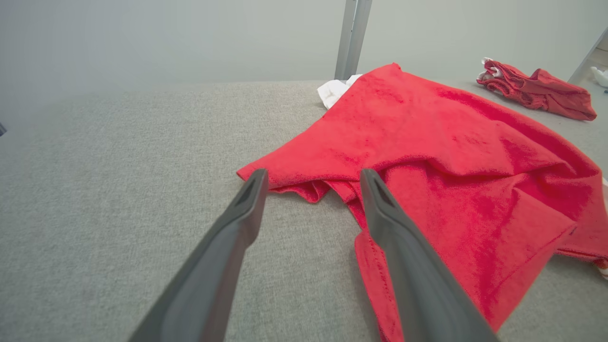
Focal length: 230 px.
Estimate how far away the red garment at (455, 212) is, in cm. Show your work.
Actual span ≈ 23.4 cm
Opposite edges: (347, 91), (525, 291)
Span in pixels = sqrt((525 - 347)^2 + (291 - 91)^2) = 268 px
Distance = focal length * actual span / span in pixels = 230 * 23.4 / 268 = 20.1 cm
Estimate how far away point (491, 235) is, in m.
0.17
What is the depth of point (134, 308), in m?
0.14
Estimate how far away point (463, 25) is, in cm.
71.4
